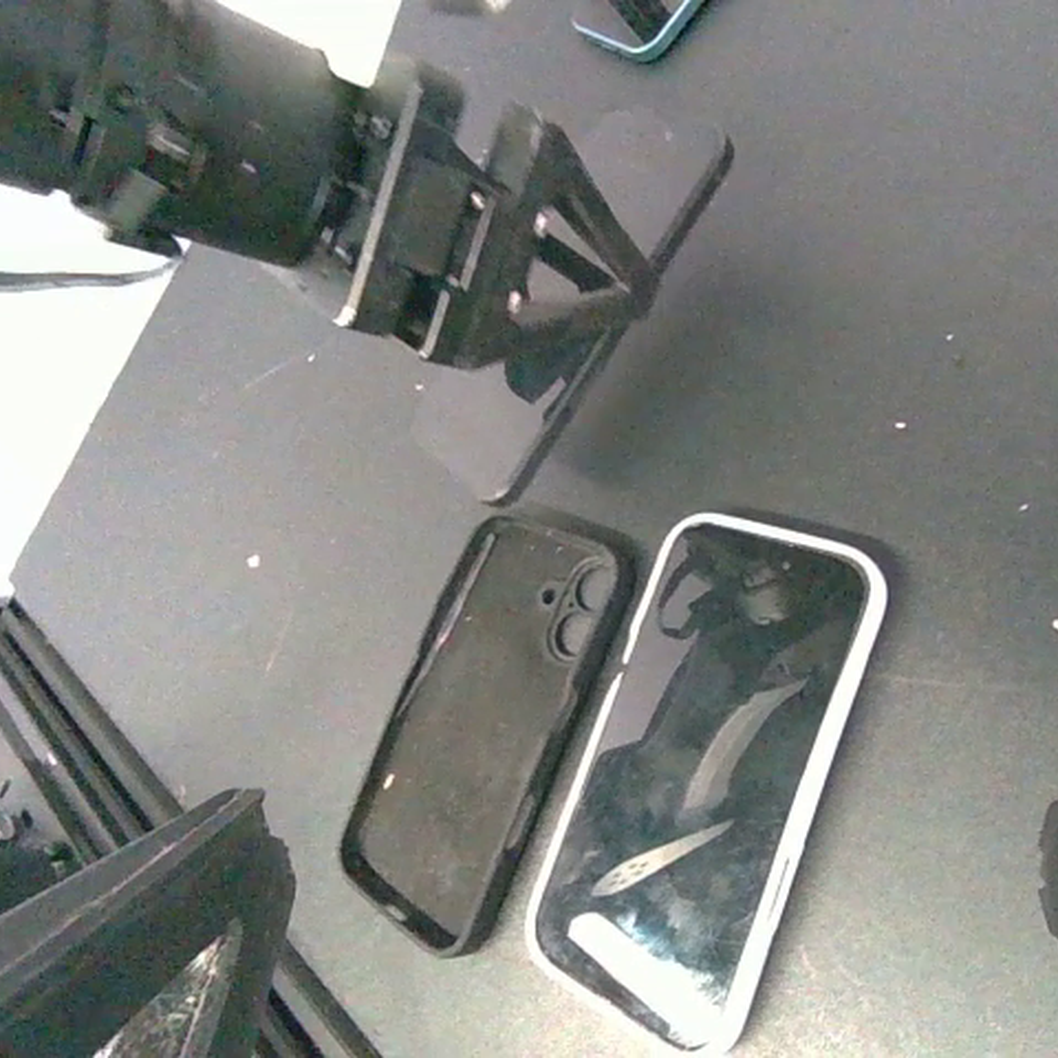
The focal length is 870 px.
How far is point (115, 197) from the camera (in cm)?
19.1
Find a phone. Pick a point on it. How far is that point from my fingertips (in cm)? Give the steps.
Where the fingertips would meet: at (664, 831), depth ≈ 9.6 cm
Phone: at (679, 836), depth ≈ 26.2 cm
Forward = object depth - fingertip depth = 26.2 - 9.6 = 16.6 cm
Right of the fingertips ≈ 1.0 cm
Down from the fingertips ≈ 5.9 cm
Total distance = sqrt(forward^2 + right^2 + down^2) = sqrt(16.6^2 + 1.0^2 + 5.9^2) = 17.6 cm
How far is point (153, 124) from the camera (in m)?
0.185
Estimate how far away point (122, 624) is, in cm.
48.0
